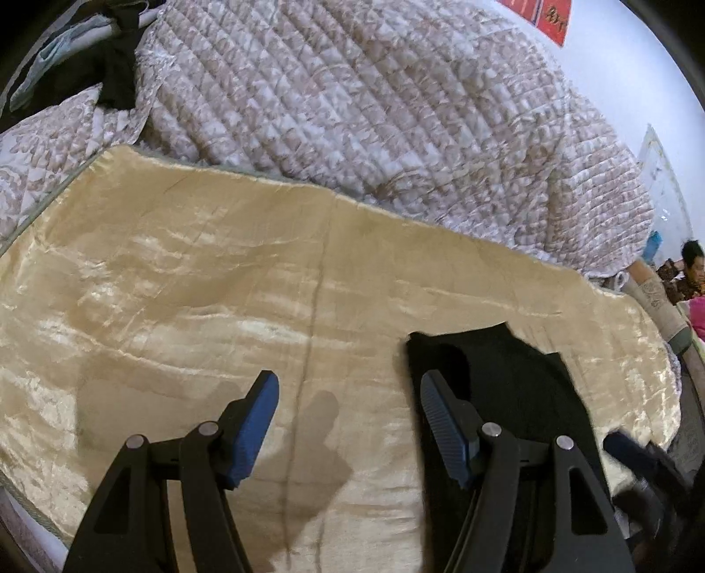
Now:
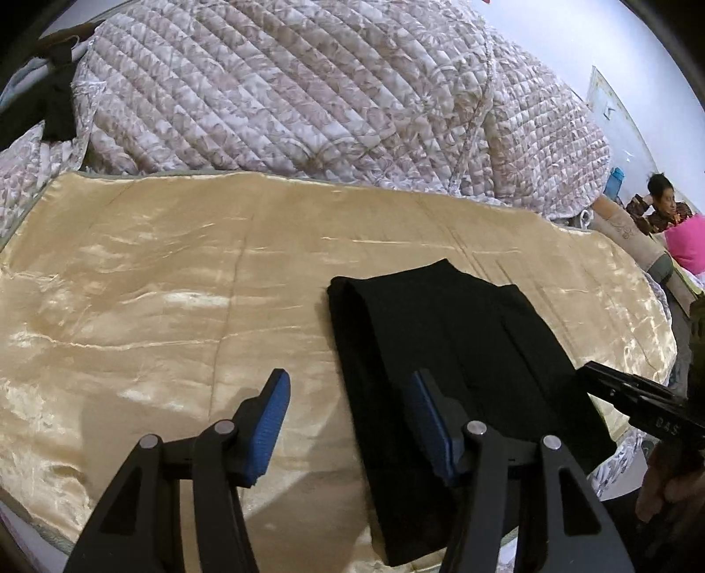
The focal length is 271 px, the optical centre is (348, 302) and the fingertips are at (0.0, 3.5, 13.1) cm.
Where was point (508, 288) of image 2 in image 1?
[552, 356]
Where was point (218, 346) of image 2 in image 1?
[299, 390]
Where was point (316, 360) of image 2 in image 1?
[395, 416]
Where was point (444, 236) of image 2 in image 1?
[501, 292]
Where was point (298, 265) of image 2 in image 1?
[375, 309]
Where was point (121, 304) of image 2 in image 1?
[183, 318]
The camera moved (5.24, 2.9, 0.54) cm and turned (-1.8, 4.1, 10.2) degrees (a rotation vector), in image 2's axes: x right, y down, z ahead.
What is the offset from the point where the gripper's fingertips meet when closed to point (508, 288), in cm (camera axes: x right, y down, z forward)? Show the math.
Same point in image 1: (552, 356)
Lens distortion: too large to triangulate
Depth by eye ≈ 24.6 cm
Right of the camera ≈ 16.6 cm
Down from the camera ≈ -1.5 cm
Offset = (right, down, depth) − fingertips = (16.6, -1.5, 24.6) − (0.0, 3.5, 13.1) = (16.6, -5.0, 11.5) cm
Between the fingers? no
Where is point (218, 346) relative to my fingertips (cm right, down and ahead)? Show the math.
Same point in image 1: (299, 390)
Lens distortion: too large to triangulate
Depth by eye ≈ 16.3 cm
Right of the camera ≈ -8.5 cm
Down from the camera ≈ 2.9 cm
Offset = (right, down, depth) − fingertips = (-8.5, 2.9, 16.3) − (0.0, 3.5, 13.1) = (-8.5, -0.6, 3.2) cm
Between the fingers? no
